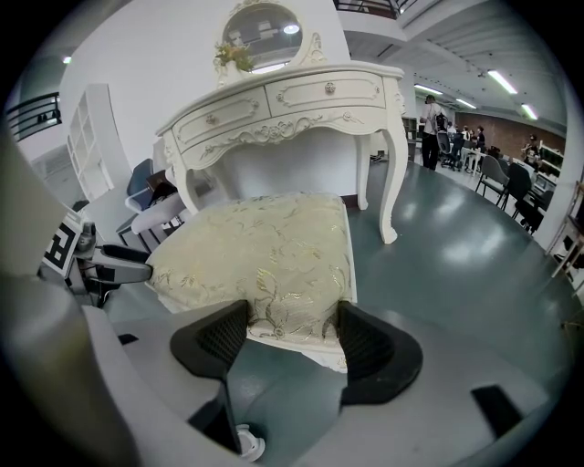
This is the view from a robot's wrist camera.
Q: camera-to-spot at pixel column 319, row 151 minus camera-to-spot at pixel column 180, row 159? Round it. Use a full sentence.
A: The difference in camera distance, the spot at pixel column 319, row 151 minus the spot at pixel column 180, row 159, is 35 centimetres.
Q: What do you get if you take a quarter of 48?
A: Twelve
Q: What depth does the camera see the spot at pixel column 289, row 154 at? Round it. Use a full sentence.
A: In this image, the depth of the spot at pixel column 289, row 154 is roughly 80 centimetres.
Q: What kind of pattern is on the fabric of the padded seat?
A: A leafy floral pattern
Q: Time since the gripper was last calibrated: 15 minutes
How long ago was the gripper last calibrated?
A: It was last calibrated 15 minutes ago.
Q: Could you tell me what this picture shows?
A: A gripper reaches toward a cushioned cream seat in front of an ornate white dressing table with a mirror, with people and office chairs in the background.
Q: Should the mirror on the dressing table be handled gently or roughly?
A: Gently
